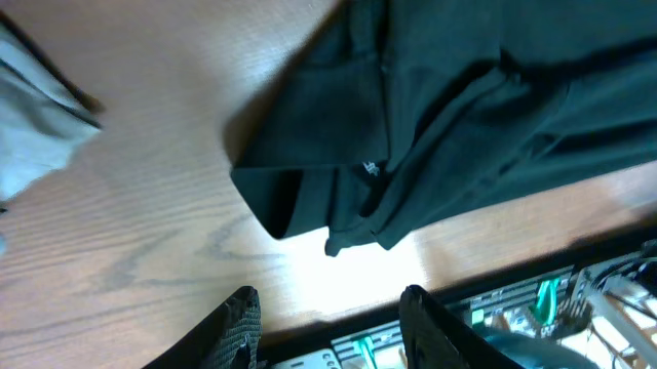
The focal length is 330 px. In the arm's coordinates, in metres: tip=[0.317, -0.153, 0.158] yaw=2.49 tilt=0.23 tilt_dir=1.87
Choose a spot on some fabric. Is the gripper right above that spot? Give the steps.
Fabric: pixel (462, 104)
Going straight down, the gripper lands at: (287, 112)
Error right in the image: about 0.118 m
Error up in the image: about 0.002 m
Image right, in the arm's axes = (cos(yaw), sin(yaw)) = (cos(2.49), sin(2.49)) = (-0.795, 0.606)
Image up, in the arm's axes = (-sin(yaw), cos(yaw)) = (-0.606, -0.795)
Move = error right * image right + error up * image up = 0.118 * (-0.795, 0.606) + 0.002 * (-0.606, -0.795) = (-0.095, 0.070) m
Target = tip + move = (0.317, -0.153) + (-0.095, 0.070) = (0.222, -0.083) m
Distance to move = sqrt((-0.095)^2 + 0.070^2) = 0.118 m
Lined up (within 0.02 m)? 0.118 >= 0.02, so no
